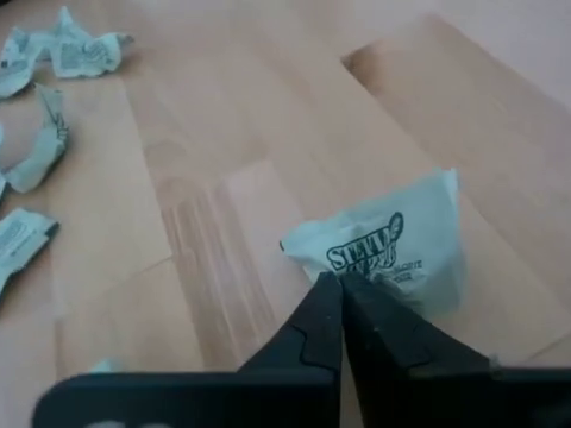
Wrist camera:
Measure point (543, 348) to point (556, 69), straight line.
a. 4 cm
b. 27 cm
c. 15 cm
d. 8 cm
d
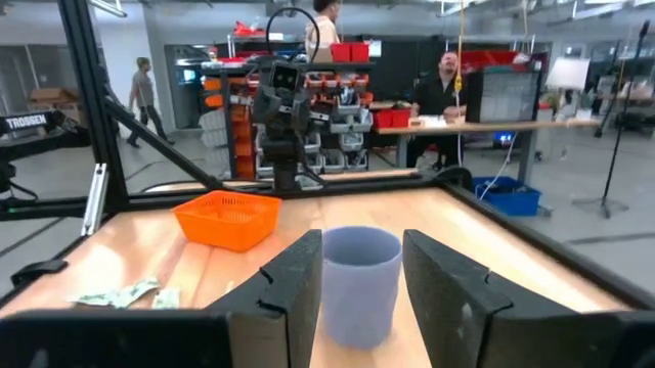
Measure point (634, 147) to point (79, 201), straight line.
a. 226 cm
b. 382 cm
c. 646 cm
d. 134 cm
c
